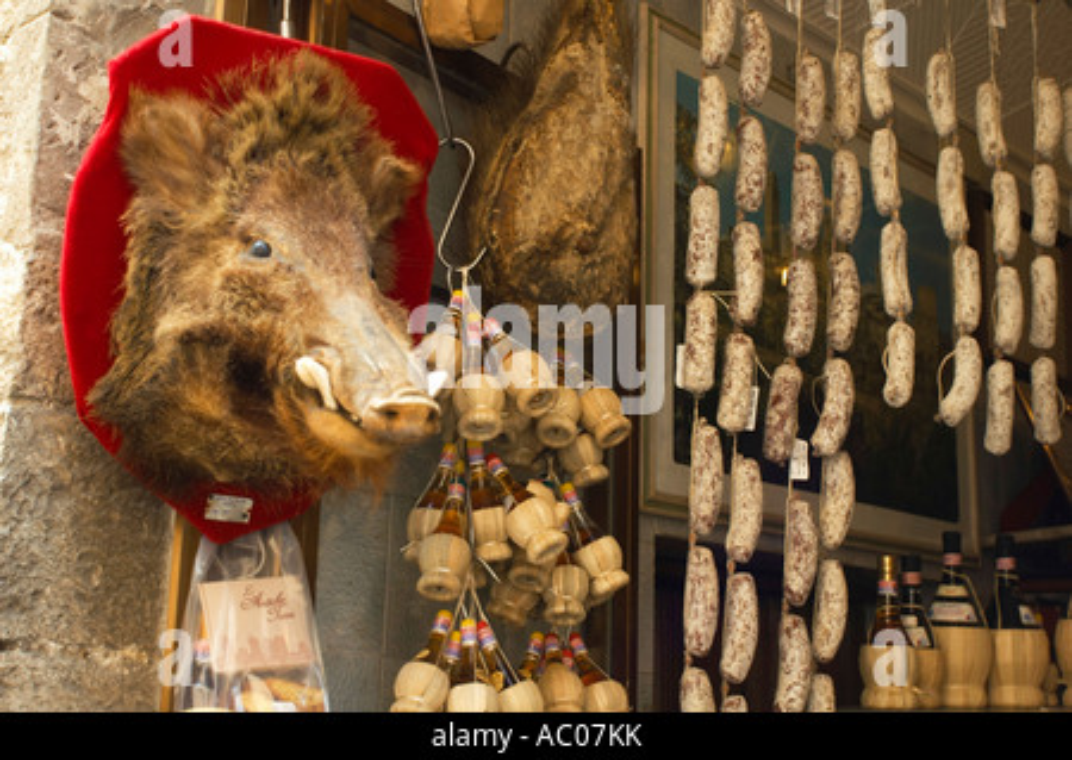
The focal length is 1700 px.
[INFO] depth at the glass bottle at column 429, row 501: 6 ft
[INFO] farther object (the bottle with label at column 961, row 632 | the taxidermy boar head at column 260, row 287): the bottle with label
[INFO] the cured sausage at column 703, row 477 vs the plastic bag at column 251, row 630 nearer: the plastic bag
